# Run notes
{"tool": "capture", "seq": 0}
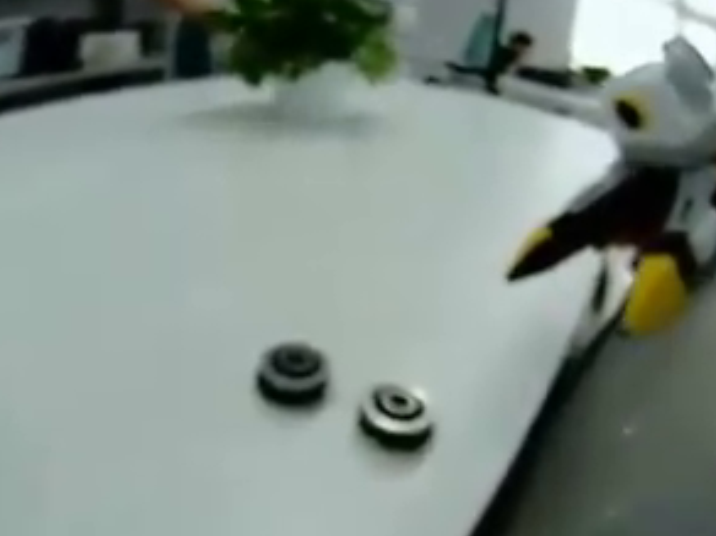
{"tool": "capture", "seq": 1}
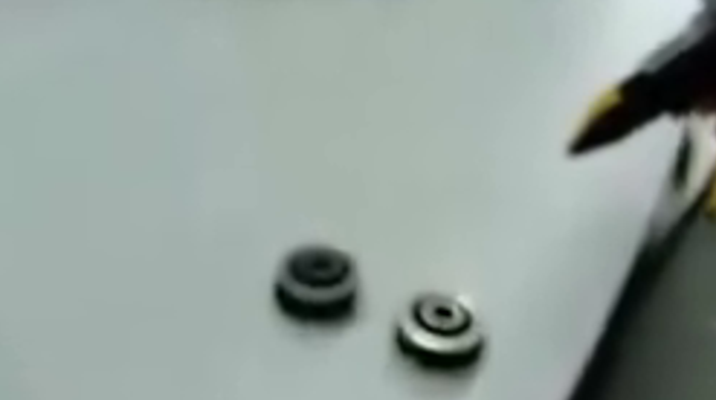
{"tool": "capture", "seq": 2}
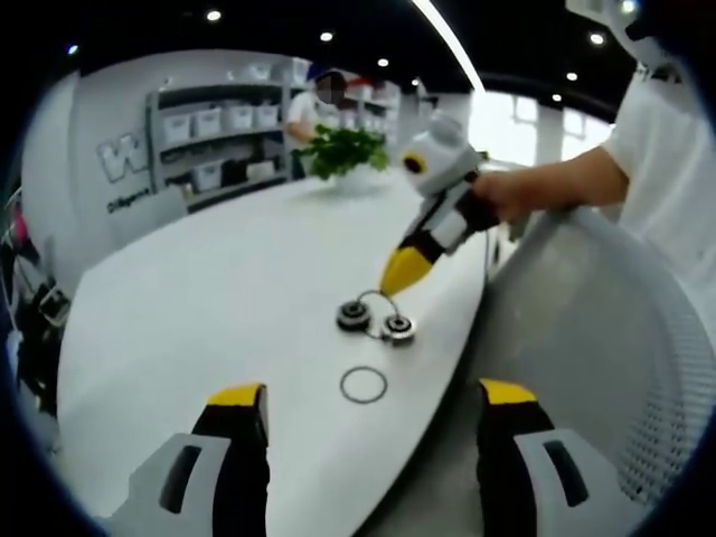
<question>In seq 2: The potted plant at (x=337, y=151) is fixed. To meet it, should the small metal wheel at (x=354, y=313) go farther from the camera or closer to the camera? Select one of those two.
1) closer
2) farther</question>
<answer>2</answer>
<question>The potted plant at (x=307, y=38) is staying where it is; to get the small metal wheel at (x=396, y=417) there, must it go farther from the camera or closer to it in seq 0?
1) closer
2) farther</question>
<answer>2</answer>
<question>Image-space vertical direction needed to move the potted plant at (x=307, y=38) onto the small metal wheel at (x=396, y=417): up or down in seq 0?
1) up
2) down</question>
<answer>2</answer>
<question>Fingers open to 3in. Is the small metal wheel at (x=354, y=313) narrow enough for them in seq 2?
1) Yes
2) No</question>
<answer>1</answer>
